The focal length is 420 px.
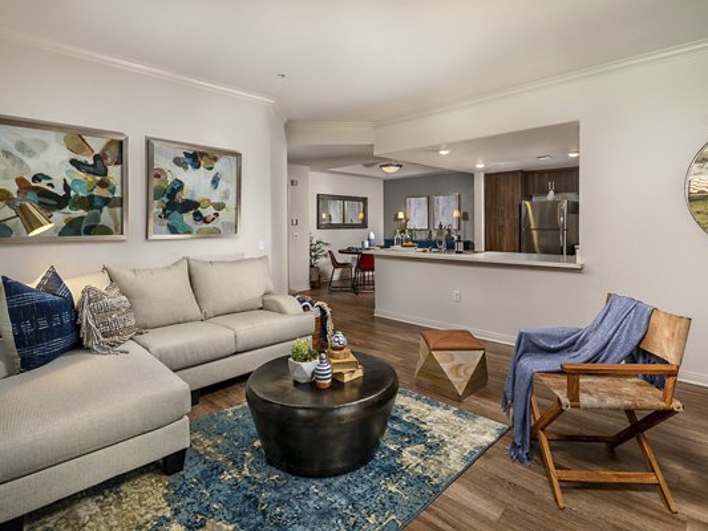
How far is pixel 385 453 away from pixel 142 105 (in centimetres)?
344

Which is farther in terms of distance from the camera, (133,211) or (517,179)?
(517,179)

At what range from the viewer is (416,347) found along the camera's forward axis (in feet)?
14.3

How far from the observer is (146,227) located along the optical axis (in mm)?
3811

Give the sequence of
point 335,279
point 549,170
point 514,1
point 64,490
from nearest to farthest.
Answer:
point 64,490
point 514,1
point 549,170
point 335,279

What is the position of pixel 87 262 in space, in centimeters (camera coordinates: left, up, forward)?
(215, 3, 349)

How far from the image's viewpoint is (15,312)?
229cm

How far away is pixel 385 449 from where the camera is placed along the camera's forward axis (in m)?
2.34

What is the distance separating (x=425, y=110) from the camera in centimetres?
485

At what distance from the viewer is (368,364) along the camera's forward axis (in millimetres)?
2508

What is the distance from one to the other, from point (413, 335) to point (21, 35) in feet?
14.0

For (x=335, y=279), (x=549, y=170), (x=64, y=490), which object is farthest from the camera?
(x=335, y=279)

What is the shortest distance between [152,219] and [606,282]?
4055 millimetres

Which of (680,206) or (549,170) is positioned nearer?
(680,206)

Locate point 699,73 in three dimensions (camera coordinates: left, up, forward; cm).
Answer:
(-259, 144, 307)

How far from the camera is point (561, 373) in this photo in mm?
2192

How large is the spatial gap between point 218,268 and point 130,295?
77cm

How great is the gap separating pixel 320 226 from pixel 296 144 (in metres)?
3.54

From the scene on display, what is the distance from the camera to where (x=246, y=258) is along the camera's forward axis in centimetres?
451

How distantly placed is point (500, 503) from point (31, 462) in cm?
197

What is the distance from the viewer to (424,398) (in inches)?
119

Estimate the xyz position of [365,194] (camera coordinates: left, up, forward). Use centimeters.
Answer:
(-29, 169, 1006)

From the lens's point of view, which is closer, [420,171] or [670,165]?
[670,165]
